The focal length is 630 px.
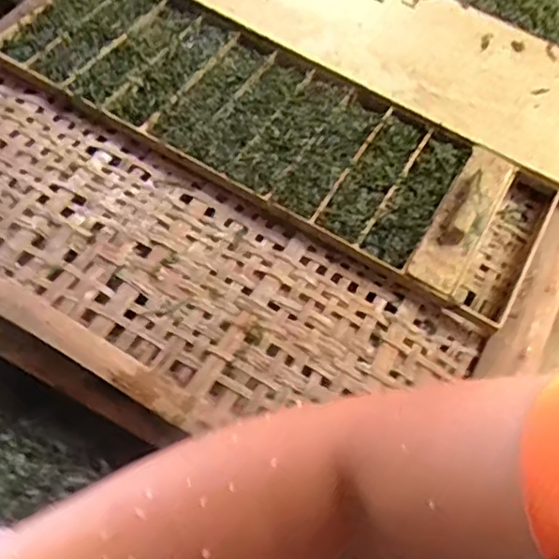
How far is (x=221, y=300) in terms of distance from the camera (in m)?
0.675

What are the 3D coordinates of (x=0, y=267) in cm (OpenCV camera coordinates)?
(-29.5, -1.3, 67.4)

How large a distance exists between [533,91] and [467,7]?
0.166m

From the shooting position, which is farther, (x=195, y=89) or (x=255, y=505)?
(x=195, y=89)

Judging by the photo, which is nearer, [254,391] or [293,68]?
[254,391]

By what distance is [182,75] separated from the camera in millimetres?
794

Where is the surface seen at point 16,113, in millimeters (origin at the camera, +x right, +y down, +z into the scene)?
(-320, -202, 768)

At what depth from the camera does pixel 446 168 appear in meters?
0.772

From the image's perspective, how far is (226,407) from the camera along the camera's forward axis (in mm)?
632

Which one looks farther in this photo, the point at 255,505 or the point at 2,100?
the point at 2,100

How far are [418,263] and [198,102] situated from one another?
1.113 feet

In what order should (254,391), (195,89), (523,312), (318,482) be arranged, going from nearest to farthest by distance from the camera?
(318,482), (254,391), (523,312), (195,89)

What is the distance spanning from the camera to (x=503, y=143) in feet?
2.570

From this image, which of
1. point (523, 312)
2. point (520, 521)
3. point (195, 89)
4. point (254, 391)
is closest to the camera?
point (520, 521)

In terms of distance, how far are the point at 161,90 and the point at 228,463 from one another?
23.52 inches

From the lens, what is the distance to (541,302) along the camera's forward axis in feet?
2.407

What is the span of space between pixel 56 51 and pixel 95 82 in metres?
0.073

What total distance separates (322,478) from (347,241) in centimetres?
45.5

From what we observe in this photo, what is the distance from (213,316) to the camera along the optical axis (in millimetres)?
665

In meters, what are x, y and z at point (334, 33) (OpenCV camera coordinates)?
(0.075, -0.335, 0.838)

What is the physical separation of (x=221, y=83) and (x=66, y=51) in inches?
7.84

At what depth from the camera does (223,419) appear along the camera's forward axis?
61.3 centimetres

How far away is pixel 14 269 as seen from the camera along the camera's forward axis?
674 millimetres
